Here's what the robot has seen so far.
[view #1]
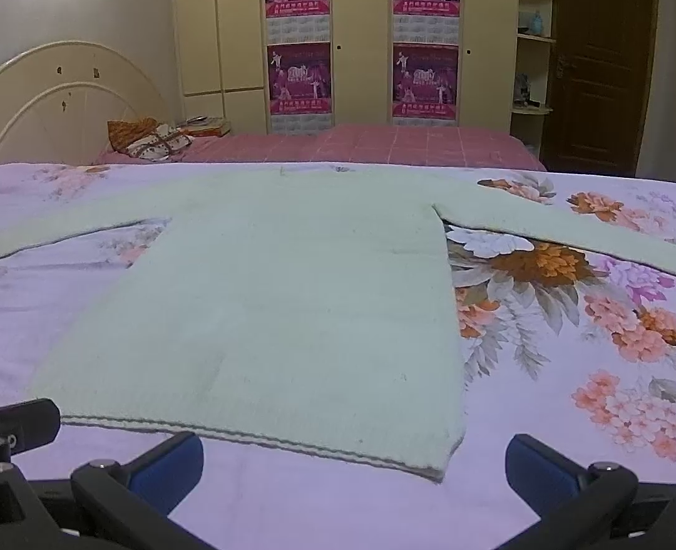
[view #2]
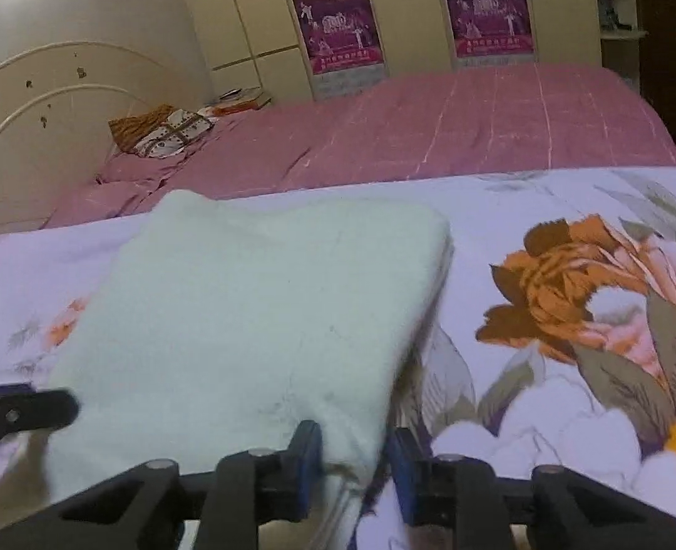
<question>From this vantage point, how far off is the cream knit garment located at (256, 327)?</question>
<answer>~0.6 feet</answer>
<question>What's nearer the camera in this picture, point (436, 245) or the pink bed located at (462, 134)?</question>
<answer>Point (436, 245)</answer>
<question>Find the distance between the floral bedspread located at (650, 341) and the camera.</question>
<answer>~0.6 feet</answer>
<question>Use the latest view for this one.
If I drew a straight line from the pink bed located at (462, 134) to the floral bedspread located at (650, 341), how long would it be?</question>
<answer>~3.4 feet</answer>
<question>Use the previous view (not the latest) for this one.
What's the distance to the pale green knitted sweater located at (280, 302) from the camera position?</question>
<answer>~1.4 feet</answer>
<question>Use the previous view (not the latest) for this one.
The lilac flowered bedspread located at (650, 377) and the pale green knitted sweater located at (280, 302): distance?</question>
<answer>~1.1 feet</answer>
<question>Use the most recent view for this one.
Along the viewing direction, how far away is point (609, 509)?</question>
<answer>~0.2 feet</answer>
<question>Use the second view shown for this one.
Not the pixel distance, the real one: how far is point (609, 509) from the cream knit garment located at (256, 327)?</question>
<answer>~0.5 feet</answer>
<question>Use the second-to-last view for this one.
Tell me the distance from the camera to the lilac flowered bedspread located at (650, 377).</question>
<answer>~1.0 feet</answer>
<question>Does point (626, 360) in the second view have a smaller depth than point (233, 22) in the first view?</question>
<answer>Yes</answer>
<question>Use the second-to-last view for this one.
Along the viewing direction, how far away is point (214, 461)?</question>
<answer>~0.9 feet</answer>
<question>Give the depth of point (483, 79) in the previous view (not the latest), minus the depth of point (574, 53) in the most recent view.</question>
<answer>2.1 feet</answer>
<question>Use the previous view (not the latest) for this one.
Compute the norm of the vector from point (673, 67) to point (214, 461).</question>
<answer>~12.4 feet</answer>
